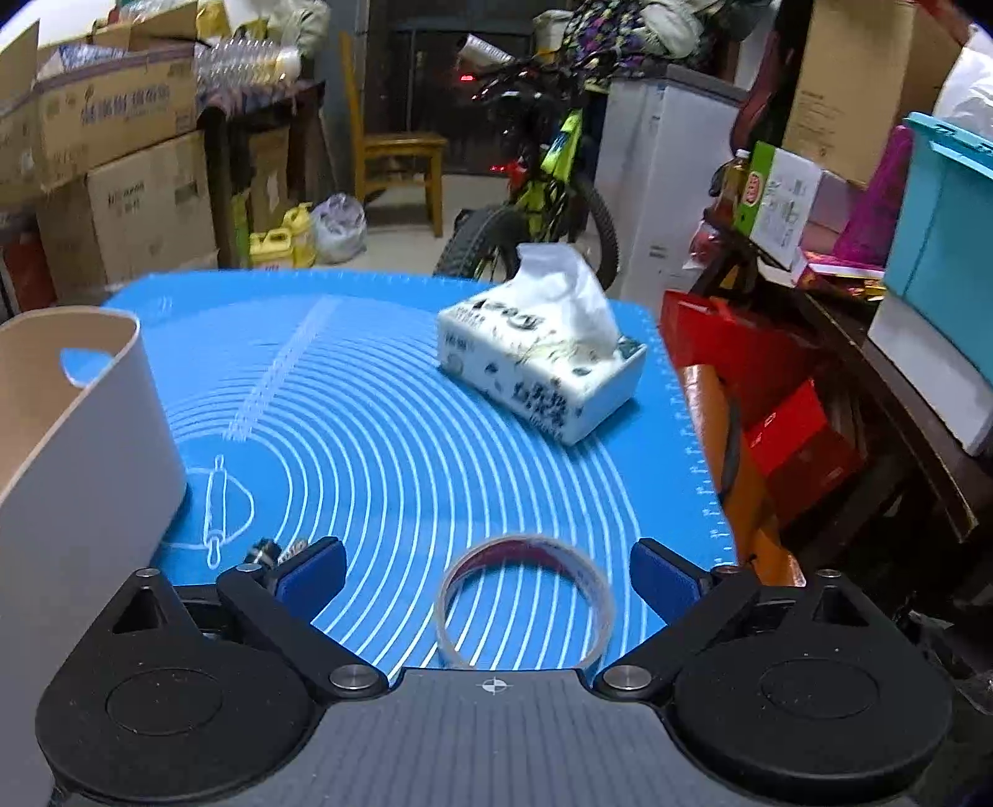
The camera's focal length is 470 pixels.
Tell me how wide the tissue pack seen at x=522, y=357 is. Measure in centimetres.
8.2
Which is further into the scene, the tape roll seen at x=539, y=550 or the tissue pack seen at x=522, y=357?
tissue pack
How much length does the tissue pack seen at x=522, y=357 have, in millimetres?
149
